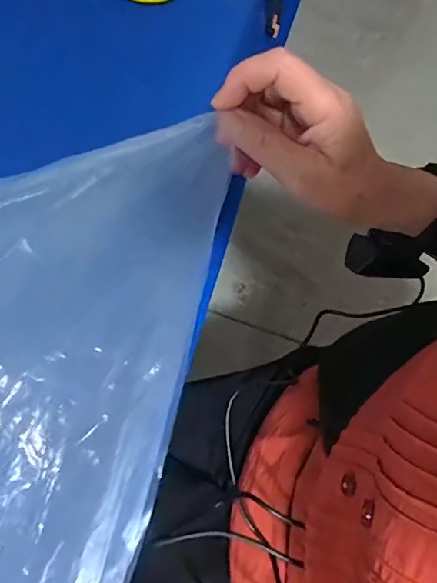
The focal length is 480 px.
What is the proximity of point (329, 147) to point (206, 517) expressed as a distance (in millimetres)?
363

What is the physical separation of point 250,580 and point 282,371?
18.8 cm

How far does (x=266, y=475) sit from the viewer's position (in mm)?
416

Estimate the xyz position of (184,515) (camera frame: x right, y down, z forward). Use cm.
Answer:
(-3.3, 21.1, 48.3)

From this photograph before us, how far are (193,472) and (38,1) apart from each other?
585 mm

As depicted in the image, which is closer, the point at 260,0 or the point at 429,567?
the point at 429,567

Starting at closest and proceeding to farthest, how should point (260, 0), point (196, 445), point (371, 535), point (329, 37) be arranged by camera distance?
point (371, 535), point (196, 445), point (260, 0), point (329, 37)

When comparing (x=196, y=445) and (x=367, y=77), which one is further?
(x=367, y=77)

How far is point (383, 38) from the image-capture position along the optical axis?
4.827 feet

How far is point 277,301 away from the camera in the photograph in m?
1.204

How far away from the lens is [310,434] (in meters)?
0.404

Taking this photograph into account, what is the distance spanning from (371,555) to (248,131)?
233mm

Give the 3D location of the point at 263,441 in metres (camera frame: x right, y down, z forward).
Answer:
(0.040, 0.130, 0.442)

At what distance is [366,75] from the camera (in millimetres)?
1427

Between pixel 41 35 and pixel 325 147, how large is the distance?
19.24 inches

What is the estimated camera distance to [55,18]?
0.584 metres

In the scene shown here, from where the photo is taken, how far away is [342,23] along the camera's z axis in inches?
57.16

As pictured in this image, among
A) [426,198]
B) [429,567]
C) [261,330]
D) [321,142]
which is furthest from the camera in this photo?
[261,330]

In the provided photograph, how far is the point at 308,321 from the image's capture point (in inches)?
47.35

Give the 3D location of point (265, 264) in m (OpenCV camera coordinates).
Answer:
(0.117, -0.069, 1.197)

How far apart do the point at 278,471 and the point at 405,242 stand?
20.9cm

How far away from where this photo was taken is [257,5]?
617mm

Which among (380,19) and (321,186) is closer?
(321,186)
